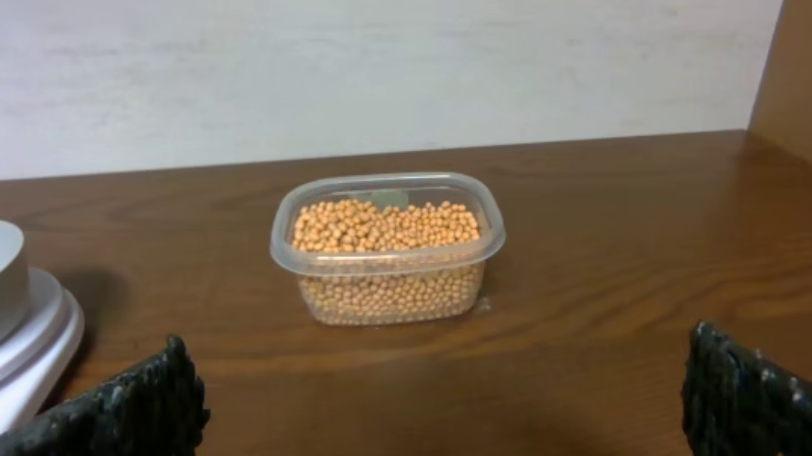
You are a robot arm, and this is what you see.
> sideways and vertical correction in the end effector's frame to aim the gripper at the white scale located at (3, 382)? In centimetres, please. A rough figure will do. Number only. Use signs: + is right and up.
[-25, -13]
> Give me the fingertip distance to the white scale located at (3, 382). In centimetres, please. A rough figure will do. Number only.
31
